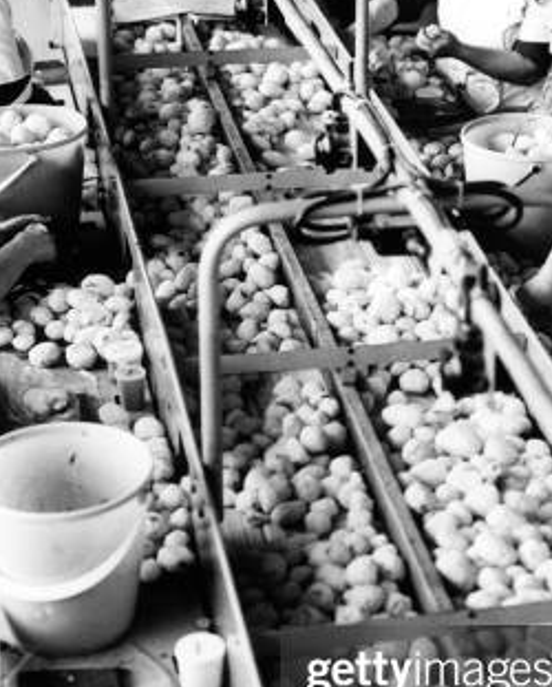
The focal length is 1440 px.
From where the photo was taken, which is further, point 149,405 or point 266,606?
point 149,405

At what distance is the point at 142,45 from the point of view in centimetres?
561

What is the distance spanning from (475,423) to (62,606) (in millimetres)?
1080

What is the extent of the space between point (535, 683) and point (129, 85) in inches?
132

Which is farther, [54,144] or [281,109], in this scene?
[281,109]

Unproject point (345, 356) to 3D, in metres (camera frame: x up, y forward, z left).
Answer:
(-0.03, 3.34, -0.16)

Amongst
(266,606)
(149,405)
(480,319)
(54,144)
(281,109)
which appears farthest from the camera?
(281,109)

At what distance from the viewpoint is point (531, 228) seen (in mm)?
3924

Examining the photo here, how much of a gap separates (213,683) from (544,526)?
76 cm

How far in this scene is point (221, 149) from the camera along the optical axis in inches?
178

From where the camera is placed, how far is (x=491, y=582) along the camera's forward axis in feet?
8.53

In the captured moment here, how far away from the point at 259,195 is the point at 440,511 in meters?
1.63

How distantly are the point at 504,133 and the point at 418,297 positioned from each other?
2.59 ft

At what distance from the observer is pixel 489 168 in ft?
12.8

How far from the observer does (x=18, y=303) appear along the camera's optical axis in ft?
12.9

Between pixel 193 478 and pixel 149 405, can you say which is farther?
pixel 149 405

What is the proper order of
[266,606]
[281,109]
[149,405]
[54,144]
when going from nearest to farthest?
[266,606], [149,405], [54,144], [281,109]

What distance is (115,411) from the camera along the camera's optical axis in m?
3.39

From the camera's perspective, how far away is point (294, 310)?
3800mm

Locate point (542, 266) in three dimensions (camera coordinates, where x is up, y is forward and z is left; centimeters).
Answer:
(21, 390, -71)

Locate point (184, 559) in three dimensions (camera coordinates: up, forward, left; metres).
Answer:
(-0.42, 2.80, 0.18)

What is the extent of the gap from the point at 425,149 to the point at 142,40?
5.30ft

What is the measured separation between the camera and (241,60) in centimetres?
536
